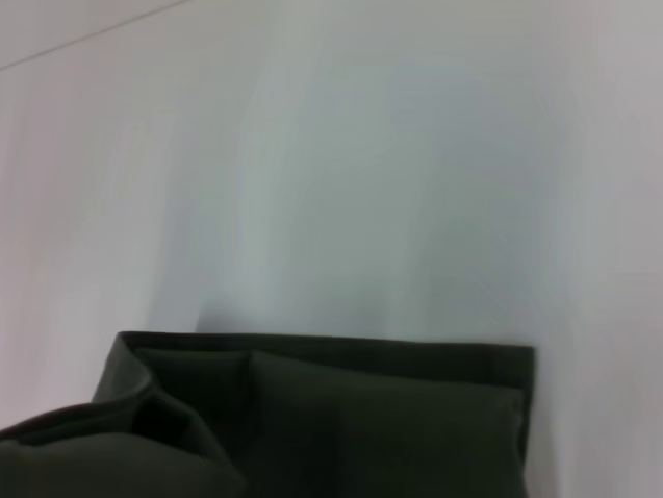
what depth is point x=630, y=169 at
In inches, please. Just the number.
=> 10.4
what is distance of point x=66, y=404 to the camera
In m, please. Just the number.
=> 0.464
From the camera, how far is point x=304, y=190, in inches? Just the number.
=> 14.8
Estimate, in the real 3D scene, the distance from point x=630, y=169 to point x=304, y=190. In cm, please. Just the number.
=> 18.0
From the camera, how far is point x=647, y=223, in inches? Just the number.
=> 10.0
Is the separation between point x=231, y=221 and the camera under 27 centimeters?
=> Nope
